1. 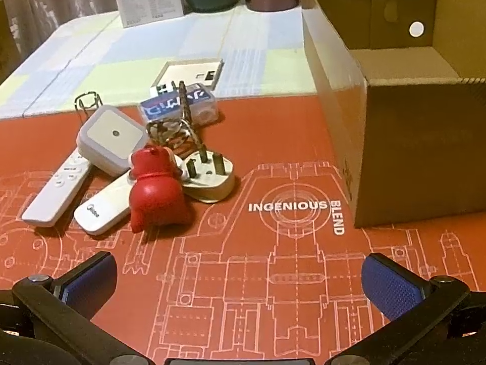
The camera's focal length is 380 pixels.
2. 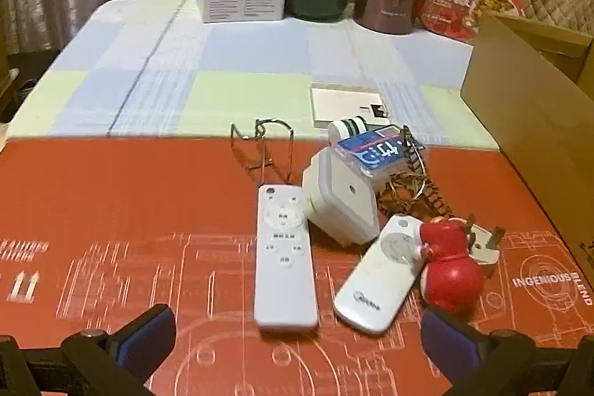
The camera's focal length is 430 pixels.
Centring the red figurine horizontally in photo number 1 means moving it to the right.
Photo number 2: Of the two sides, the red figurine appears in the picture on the right.
